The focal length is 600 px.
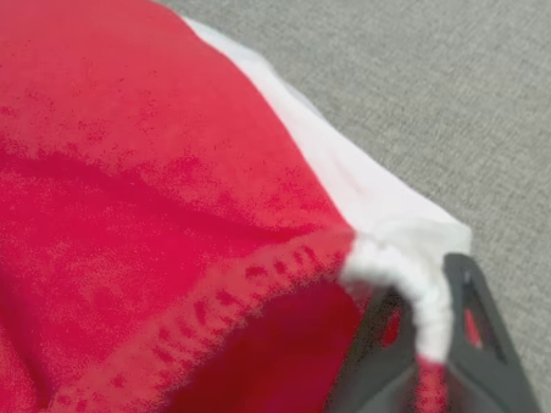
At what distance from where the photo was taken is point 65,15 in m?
0.148

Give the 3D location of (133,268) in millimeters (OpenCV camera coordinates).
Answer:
(-27, 12, 127)

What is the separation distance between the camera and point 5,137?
13.4 cm

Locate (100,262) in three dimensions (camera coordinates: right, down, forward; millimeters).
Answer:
(-33, 11, 129)

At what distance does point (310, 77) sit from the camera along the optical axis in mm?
183

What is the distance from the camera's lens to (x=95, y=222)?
0.133 meters

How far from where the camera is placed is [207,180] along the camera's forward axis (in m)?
0.126

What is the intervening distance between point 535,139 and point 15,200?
0.424 feet

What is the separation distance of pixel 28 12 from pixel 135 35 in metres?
0.022

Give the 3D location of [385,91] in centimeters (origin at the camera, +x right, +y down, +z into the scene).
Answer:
(3.3, -3.5, 17.8)

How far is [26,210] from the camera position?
135mm

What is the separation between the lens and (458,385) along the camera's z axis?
71 millimetres

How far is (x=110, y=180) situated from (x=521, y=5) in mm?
154

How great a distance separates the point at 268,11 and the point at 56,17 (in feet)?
0.251

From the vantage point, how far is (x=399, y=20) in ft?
0.651

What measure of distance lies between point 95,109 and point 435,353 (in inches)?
3.48

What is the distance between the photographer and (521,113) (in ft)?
0.553
